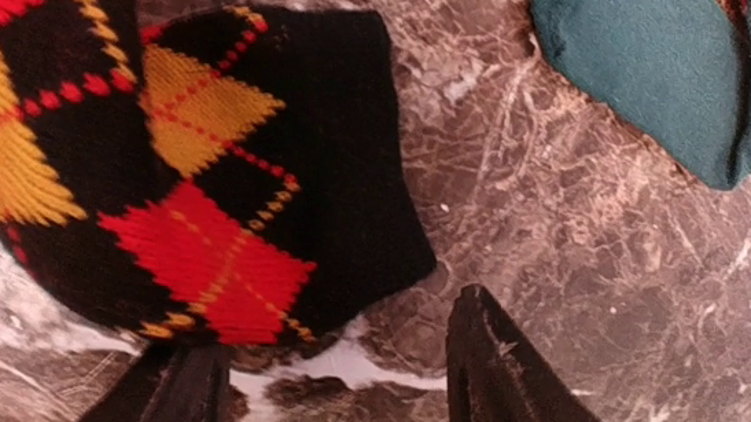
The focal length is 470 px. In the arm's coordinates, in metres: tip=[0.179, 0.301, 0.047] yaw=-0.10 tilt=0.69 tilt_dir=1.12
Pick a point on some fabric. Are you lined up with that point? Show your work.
Fabric: at (632, 29)
Spot straight below the gripper: (300, 271)
Gap right in the picture ≈ 0.115 m
Gap up in the picture ≈ 0.074 m
Picture right, in the arm's axes = (cos(yaw), sin(yaw)) = (cos(-0.10), sin(-0.10)) = (0.995, -0.100)
Picture up, in the arm's axes = (-sin(yaw), cos(yaw)) = (0.100, 0.995)
Move = gap right × picture right + gap up × picture up = 0.115 × (0.995, -0.100) + 0.074 × (0.100, 0.995) = (0.122, 0.062) m
New position = tip + move = (0.179, 0.301) + (0.122, 0.062) = (0.301, 0.363) m
Length of the move = √(0.122² + 0.062²) = 0.137 m
Lined up (within 0.02 m)? 0.137 ≥ 0.02, so no
